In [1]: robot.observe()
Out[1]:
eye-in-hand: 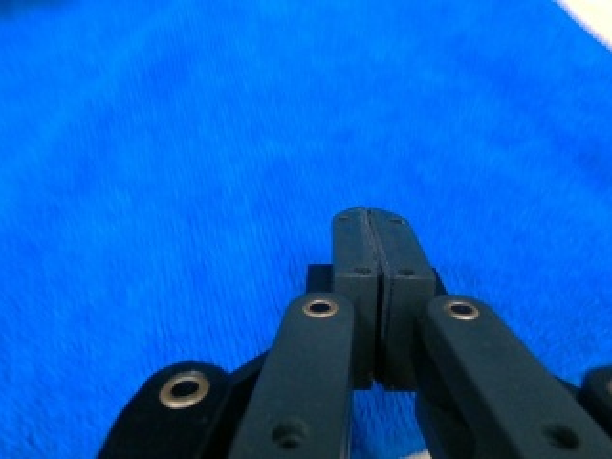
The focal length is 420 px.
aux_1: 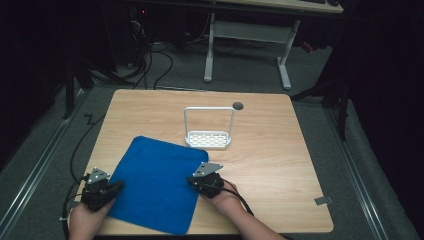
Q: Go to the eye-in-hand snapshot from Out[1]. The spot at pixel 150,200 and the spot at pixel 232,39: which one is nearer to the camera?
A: The spot at pixel 150,200
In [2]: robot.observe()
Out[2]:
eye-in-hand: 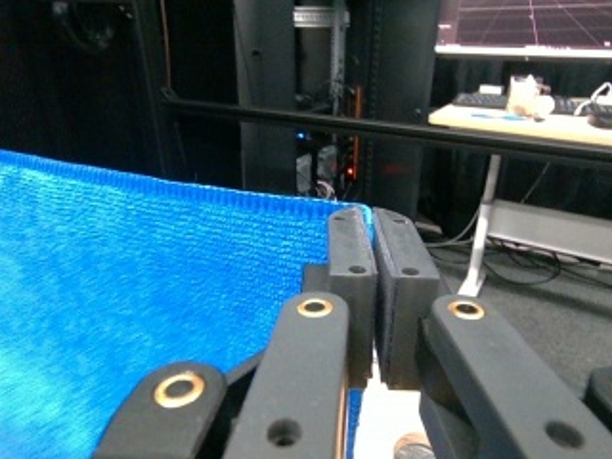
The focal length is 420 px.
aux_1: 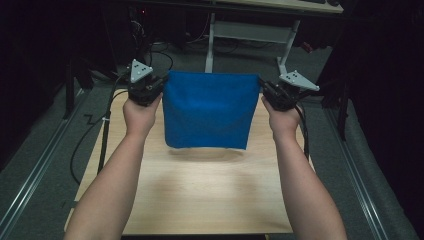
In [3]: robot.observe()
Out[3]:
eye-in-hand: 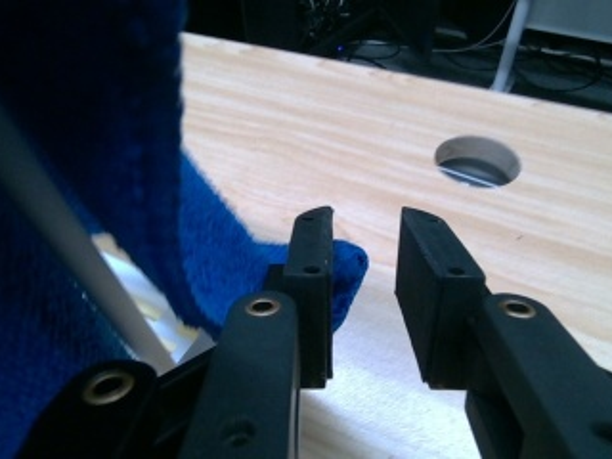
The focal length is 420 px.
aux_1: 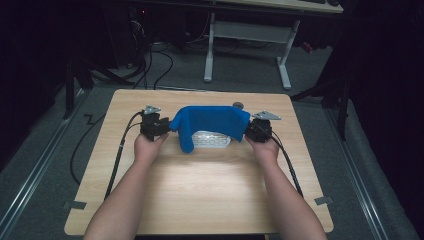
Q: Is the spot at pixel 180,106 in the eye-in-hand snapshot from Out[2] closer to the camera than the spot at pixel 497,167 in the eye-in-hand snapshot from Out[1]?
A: No
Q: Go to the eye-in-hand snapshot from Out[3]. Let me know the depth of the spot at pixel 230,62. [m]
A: 0.356 meters
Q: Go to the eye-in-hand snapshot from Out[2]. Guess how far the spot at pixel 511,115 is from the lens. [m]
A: 1.045 meters
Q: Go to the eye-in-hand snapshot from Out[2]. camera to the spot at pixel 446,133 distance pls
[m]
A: 0.910 meters
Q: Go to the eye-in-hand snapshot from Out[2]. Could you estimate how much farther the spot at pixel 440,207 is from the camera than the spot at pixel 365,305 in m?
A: 1.879 meters
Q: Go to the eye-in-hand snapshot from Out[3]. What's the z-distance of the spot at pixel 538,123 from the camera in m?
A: 0.264 meters
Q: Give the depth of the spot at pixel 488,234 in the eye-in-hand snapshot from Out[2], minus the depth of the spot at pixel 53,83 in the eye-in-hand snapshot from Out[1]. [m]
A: 1.322 meters
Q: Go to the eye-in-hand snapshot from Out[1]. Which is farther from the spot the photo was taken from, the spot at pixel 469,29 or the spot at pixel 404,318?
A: The spot at pixel 469,29
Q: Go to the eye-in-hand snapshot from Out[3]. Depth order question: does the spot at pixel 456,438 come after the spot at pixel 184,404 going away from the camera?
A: Yes
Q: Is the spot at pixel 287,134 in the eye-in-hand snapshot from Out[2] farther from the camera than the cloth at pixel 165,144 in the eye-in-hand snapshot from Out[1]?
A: Yes
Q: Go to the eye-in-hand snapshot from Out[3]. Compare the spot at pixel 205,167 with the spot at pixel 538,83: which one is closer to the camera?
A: The spot at pixel 205,167
